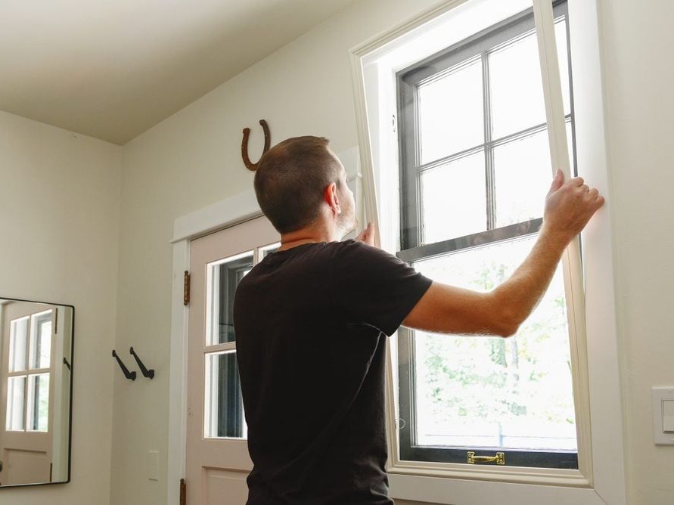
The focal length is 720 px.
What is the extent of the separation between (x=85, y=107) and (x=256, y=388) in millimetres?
2305

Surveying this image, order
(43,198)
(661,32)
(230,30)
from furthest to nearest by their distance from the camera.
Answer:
(43,198) → (230,30) → (661,32)

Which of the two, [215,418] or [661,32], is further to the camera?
[215,418]

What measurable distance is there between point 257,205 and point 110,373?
4.47 feet

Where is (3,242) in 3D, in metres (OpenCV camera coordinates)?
(-1.50, -0.05, 3.23)

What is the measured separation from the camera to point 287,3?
252cm

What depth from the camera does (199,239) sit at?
3.10 metres

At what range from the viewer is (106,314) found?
3.55m

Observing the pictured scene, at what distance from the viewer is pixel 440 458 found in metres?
1.83

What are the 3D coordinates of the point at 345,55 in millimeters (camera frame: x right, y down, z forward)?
(29, -686, 2524)

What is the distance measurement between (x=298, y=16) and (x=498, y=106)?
43.7 inches

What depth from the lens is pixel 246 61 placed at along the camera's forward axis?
2934 mm

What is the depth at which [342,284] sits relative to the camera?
1303mm

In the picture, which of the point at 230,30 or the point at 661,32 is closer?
the point at 661,32

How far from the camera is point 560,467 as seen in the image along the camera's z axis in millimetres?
1589

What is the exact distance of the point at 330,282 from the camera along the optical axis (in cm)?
131

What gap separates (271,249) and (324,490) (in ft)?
4.91

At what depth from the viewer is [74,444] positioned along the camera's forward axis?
3331mm

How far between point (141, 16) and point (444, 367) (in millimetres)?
1656

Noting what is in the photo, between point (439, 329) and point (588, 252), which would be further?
point (588, 252)

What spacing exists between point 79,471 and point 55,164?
1.46 metres

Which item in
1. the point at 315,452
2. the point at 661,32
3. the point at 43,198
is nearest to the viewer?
the point at 315,452

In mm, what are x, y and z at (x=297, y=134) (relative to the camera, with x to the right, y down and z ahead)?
(-145, -437, 2670)
